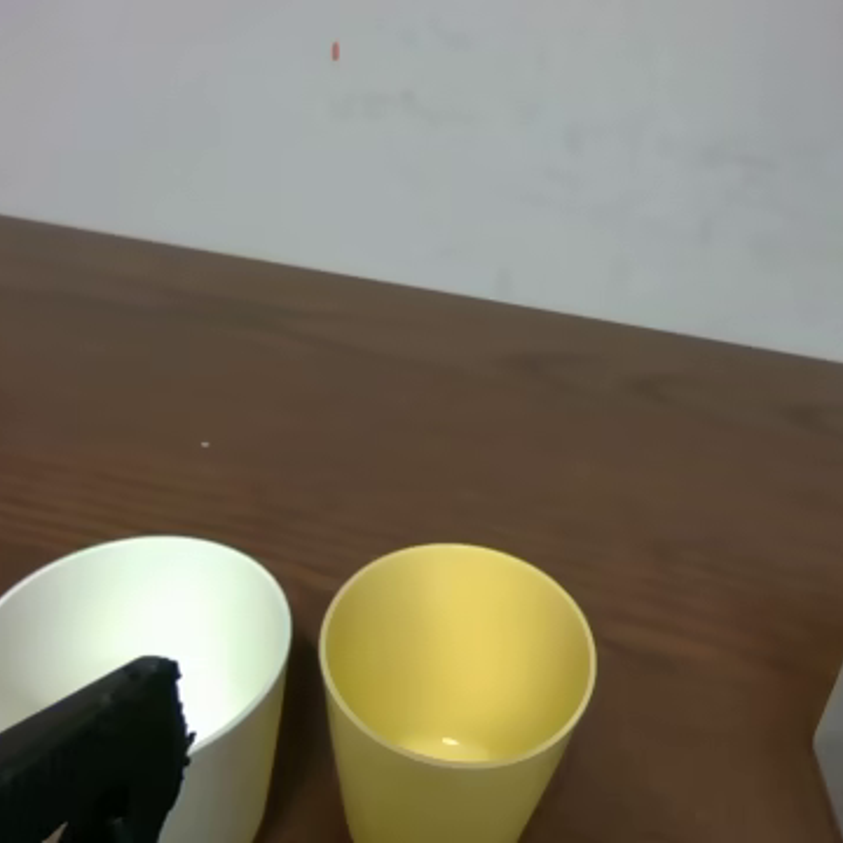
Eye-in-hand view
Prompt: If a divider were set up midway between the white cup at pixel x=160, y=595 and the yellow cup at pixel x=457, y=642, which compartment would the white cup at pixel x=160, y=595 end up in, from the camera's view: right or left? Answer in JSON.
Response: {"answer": "left"}

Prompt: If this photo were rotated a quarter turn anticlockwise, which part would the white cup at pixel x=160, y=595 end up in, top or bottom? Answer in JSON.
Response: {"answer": "bottom"}

